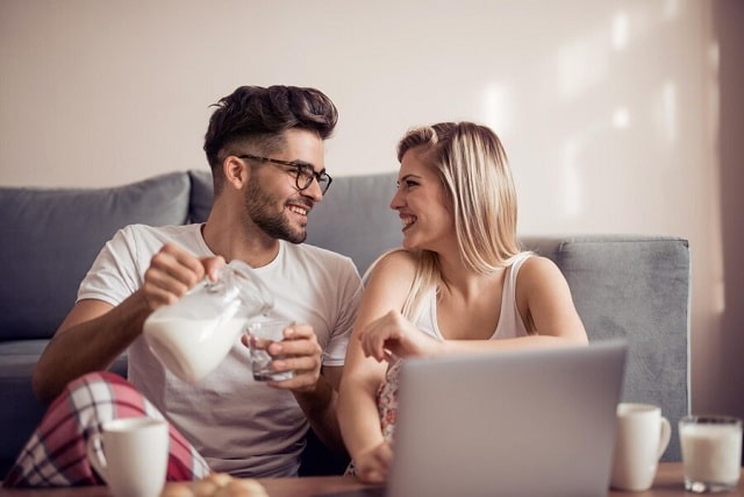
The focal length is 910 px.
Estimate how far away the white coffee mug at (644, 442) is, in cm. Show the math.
Edge pixels: (645, 403), (636, 492)
Actual span ≈ 10.5 cm
Apparent span = sqrt((645 - 636)^2 + (492 - 403)^2) = 89 px
Depth = focal length * actual span / apparent span = 910 * 10.5 / 89 = 107.4 cm
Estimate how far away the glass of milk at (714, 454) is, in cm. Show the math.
Edge pixels: (710, 415), (710, 492)
Actual span ≈ 9.0 cm
Apparent span = 492 - 415 = 77 px
Depth = focal length * actual span / apparent span = 910 * 9.0 / 77 = 106.4 cm
